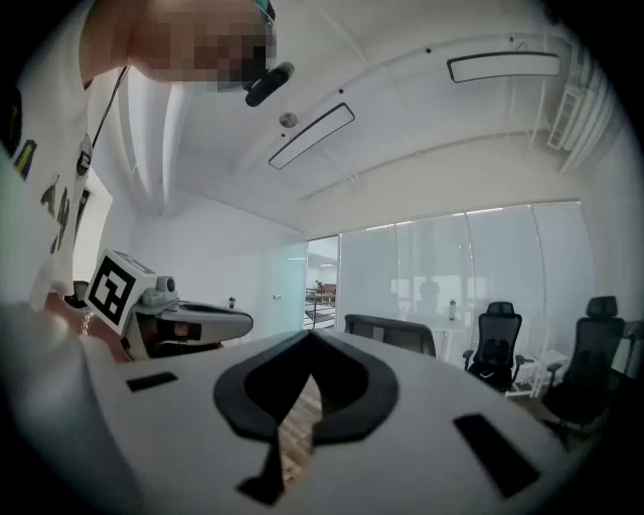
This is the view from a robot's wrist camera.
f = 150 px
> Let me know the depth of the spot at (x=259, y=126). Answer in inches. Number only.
69.1
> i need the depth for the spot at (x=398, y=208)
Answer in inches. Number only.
98.2
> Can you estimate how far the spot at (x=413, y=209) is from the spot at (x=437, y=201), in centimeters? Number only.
42.8
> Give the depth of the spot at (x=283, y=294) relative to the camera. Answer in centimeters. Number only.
315.7
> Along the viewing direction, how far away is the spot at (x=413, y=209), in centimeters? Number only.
232.7
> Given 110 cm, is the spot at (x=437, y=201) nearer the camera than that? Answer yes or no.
No
